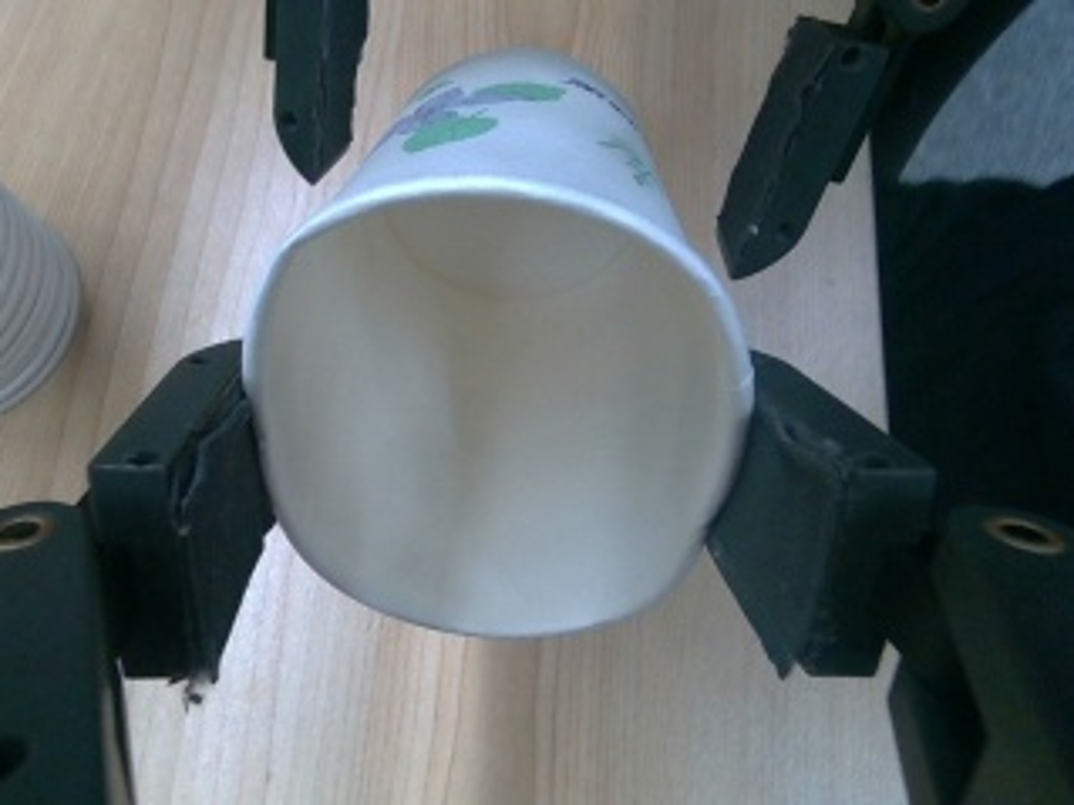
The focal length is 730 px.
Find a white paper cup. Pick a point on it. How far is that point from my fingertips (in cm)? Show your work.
Where the fingertips would meet: pixel (493, 453), depth ≈ 11.4 cm
White paper cup: pixel (496, 372), depth ≈ 14.0 cm
Forward = object depth - fingertip depth = 14.0 - 11.4 = 2.6 cm
Right of the fingertips ≈ 0.3 cm
Down from the fingertips ≈ -1.4 cm
Total distance = √(forward² + right² + down²) = √(2.6² + 0.3² + (-1.4)²) = 3.0 cm
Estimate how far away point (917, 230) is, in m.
0.289
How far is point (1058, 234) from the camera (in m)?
0.243
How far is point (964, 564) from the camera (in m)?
0.066
